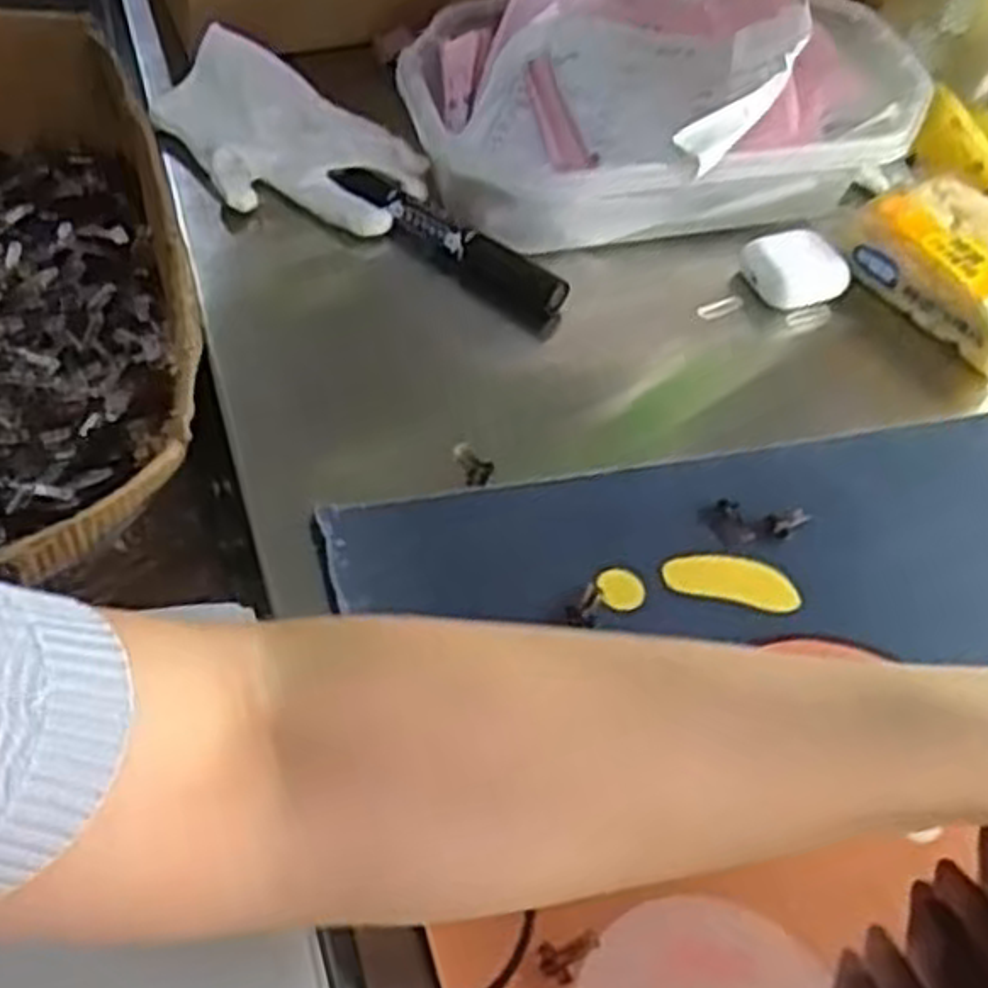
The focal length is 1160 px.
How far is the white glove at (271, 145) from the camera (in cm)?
65.0
